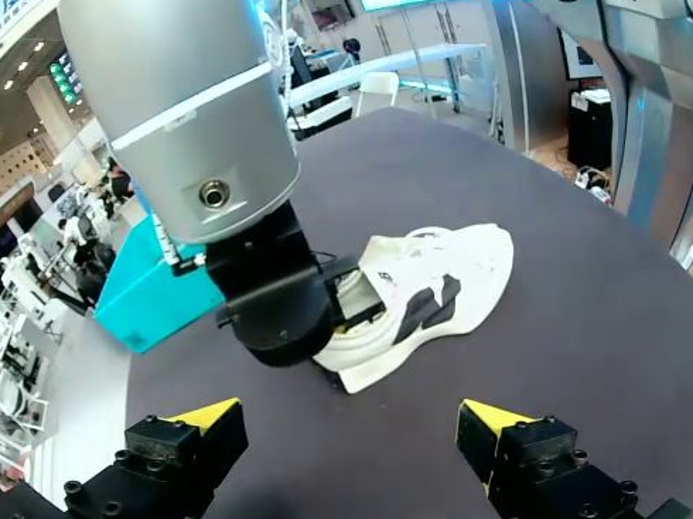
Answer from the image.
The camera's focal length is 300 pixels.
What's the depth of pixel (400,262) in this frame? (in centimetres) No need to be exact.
Approximately 31 cm.
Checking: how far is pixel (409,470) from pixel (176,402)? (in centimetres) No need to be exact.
Approximately 38 cm.
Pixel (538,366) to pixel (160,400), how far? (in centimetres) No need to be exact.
Approximately 57 cm.
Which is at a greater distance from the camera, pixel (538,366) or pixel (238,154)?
Pixel (538,366).
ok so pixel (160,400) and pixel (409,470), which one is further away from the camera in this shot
Pixel (160,400).
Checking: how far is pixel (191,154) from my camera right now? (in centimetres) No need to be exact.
Approximately 11 cm.
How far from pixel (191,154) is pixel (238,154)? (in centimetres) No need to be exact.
Approximately 2 cm.
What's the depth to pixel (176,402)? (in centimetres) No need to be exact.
Approximately 39 cm.
